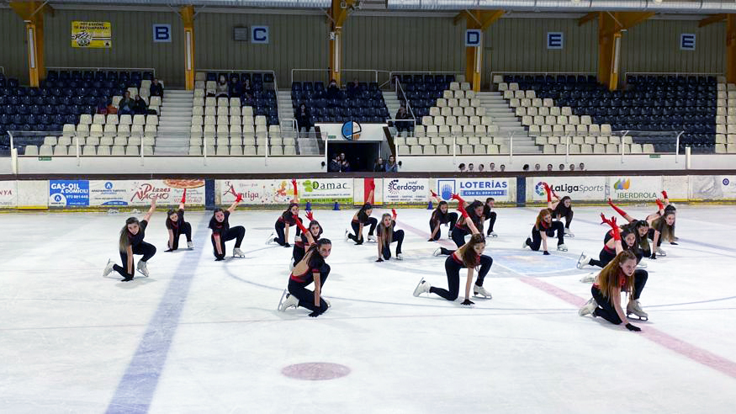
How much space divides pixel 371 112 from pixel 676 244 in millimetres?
19291

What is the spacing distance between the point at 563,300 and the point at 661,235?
609 cm

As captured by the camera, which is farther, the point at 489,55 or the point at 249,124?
the point at 489,55

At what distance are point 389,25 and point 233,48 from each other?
8.43 meters

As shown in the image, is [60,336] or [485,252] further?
[485,252]

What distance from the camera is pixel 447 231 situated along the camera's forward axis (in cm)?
2028

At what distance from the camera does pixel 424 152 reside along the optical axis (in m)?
30.6

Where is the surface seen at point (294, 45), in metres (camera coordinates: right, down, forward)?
(-3.89, -8.57, 39.06)

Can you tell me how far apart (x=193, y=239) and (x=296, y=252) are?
697cm

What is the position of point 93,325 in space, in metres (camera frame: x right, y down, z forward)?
(-3.53, 1.52, 9.44)

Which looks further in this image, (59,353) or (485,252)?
(485,252)

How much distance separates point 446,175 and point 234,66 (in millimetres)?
15506

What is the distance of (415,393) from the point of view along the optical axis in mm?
6809

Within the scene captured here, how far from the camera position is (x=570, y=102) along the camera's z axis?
3741 centimetres

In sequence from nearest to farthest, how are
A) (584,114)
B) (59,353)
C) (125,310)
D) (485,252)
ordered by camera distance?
(59,353), (125,310), (485,252), (584,114)

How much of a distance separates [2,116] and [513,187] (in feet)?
70.9

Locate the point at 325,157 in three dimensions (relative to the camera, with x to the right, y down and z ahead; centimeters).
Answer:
(-170, -195, 2908)

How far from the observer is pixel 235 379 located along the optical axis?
720cm

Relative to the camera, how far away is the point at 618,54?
1538 inches

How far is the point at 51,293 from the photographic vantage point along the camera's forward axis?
11.6m

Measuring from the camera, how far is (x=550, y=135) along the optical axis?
1264 inches

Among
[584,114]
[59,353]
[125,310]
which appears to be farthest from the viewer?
[584,114]

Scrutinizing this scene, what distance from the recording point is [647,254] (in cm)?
1488
